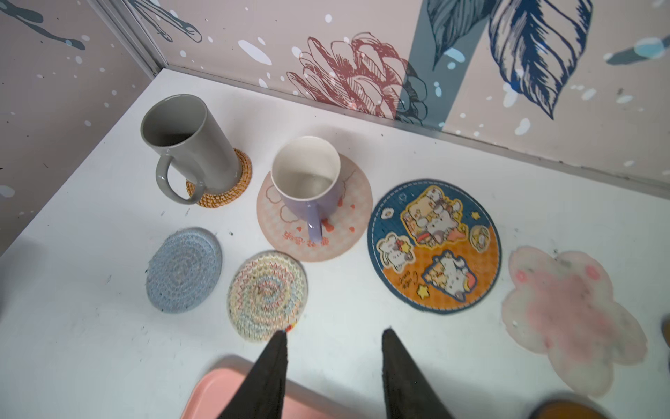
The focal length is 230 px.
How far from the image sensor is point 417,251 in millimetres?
328

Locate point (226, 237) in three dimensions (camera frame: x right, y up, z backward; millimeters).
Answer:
(-159, -43, -352)

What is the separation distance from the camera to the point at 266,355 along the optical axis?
7.8cm

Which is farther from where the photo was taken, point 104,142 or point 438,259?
point 104,142

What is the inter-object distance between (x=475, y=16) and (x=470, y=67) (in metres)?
0.061

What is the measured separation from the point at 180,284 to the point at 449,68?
480 mm

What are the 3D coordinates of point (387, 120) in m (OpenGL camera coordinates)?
(0.104, 0.153, -0.446)

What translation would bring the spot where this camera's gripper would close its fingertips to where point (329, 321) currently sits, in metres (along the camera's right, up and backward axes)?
(-0.005, -0.085, -0.206)

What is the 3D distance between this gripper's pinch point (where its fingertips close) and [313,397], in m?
0.235

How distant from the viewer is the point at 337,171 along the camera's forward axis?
286 millimetres

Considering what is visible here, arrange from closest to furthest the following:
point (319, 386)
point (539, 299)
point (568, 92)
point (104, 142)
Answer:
point (319, 386)
point (539, 299)
point (568, 92)
point (104, 142)

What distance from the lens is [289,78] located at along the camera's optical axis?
46.1cm

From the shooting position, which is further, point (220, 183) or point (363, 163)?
point (363, 163)

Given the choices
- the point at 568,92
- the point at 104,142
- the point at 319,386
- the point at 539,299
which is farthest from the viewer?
the point at 104,142

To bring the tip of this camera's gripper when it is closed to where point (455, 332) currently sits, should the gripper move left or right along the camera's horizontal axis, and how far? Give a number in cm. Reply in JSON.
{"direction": "right", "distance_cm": 15.1}

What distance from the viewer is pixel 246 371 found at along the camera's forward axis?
28.3cm

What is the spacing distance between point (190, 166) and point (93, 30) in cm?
39.2

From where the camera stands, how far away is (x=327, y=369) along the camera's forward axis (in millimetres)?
281

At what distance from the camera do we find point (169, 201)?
0.380m

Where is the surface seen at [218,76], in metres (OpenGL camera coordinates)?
(-0.250, 0.265, -0.513)

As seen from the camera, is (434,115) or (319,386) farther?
(434,115)

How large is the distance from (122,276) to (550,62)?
2.098ft

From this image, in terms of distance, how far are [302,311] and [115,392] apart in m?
0.237

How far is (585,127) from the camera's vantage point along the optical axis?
0.346 m

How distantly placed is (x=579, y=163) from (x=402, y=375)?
0.516m

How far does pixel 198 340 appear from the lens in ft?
0.982

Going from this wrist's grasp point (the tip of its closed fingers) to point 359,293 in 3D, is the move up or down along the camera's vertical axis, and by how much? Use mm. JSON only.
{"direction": "down", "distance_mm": 57}
